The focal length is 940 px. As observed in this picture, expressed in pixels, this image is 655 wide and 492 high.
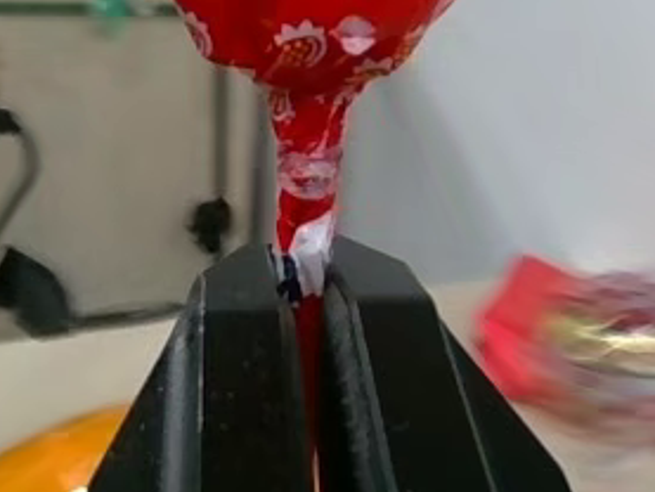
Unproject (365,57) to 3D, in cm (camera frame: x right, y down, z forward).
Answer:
(0.3, -1.8, 8.7)

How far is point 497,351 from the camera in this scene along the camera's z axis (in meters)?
0.639

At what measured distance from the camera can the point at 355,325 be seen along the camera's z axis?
79 mm

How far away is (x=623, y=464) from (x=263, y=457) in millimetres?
554

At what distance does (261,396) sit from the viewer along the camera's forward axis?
0.225ft

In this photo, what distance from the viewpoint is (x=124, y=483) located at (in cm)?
6.4

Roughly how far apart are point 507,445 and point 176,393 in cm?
2.4

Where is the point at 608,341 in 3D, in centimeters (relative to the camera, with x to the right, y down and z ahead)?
(18.3, 6.2, 63.0)

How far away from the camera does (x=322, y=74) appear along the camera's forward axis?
87 millimetres

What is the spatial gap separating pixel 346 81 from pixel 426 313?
23 millimetres

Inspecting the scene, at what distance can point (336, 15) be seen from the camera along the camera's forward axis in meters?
0.085

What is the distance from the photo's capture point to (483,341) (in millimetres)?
699

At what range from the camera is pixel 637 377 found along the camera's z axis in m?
0.605

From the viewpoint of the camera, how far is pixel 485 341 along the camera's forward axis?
2.253 ft

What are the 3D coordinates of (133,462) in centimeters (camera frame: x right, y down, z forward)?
(-1.4, 1.5, 6.5)
